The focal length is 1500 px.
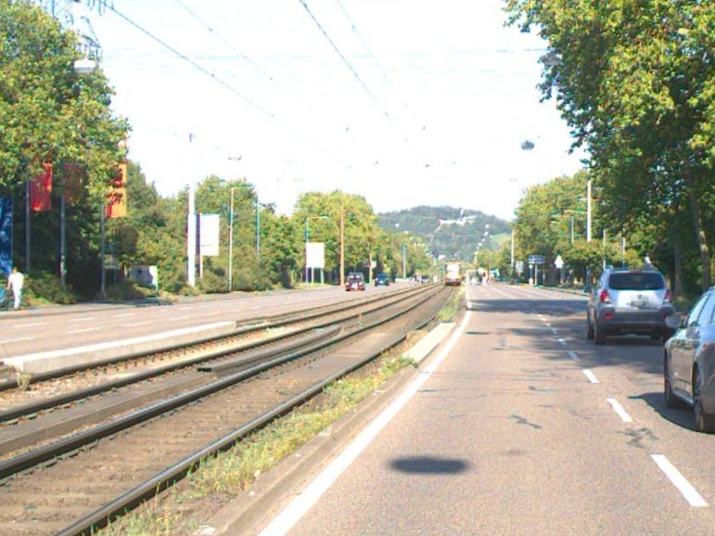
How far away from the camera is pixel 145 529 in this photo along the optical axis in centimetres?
993

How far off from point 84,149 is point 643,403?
54.4 metres

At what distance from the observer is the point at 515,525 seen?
9.12 metres

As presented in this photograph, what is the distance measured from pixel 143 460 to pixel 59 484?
1.72 meters

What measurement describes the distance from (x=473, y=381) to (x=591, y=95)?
31098 millimetres

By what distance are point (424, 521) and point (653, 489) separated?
214 cm

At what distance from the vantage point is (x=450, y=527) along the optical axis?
9120mm

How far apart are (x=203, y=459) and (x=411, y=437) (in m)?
2.09

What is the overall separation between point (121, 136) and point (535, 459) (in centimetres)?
5725

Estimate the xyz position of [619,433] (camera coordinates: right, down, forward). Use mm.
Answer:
(2570, 1555, 14514)

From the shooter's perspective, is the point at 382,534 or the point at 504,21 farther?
the point at 504,21

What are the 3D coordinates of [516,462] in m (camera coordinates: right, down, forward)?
(1.30, 1.53, 12.27)

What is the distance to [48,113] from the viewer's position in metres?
66.4

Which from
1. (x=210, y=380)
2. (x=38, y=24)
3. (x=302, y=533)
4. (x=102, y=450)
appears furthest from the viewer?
(x=38, y=24)

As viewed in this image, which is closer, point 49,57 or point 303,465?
point 303,465

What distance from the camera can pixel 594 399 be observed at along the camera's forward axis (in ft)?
61.0

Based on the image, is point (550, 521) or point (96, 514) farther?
point (96, 514)

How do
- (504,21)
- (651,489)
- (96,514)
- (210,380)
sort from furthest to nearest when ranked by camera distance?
1. (504,21)
2. (210,380)
3. (651,489)
4. (96,514)

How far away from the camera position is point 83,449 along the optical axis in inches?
584

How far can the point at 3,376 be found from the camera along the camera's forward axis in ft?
79.7

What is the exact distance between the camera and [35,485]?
12.8m

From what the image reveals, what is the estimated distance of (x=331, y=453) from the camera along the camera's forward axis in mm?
12713

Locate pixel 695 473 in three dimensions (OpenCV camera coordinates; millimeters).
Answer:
(2687, 1559, 11706)
